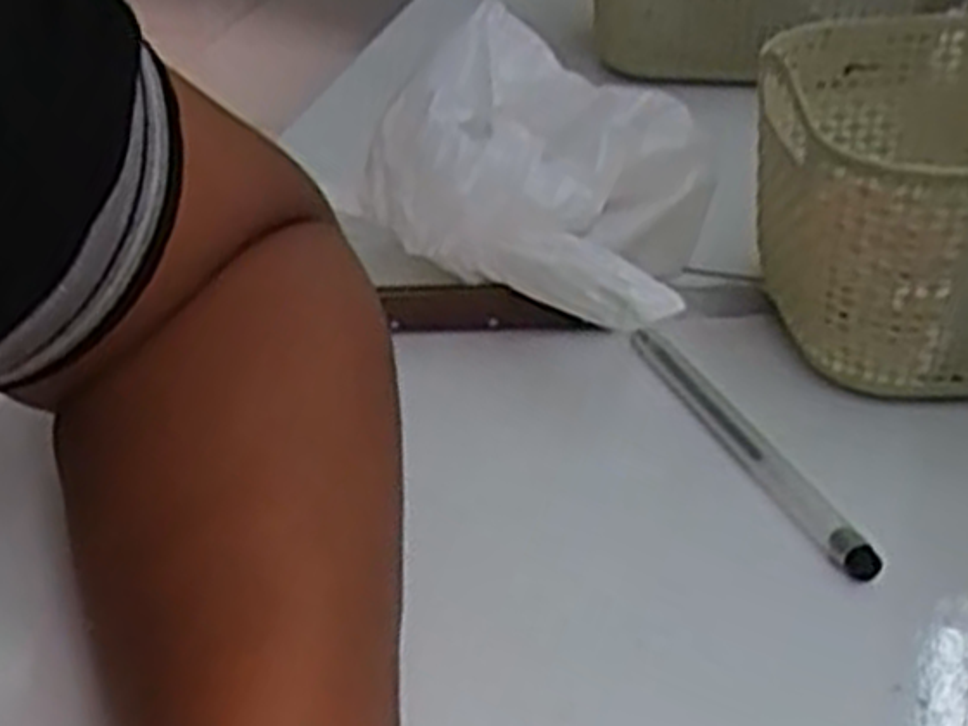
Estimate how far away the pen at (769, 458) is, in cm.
39.9
